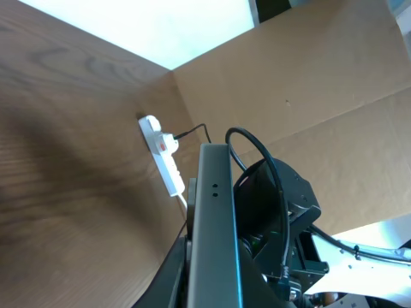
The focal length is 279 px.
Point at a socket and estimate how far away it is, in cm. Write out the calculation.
Pixel: (163, 156)
Opposite edges: (151, 117), (183, 191)
Apparent size = √((183 − 151)² + (191 − 117)²) = 81 px
Actual size ≈ 20.2 cm
Distance = focal length × actual size ÷ apparent size = 279 × 20.2 ÷ 81 = 69.6 cm
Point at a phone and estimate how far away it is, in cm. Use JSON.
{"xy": [215, 213], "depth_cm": 8.7}
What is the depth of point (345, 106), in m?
0.955
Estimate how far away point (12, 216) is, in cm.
30.8
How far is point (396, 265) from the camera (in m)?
0.341
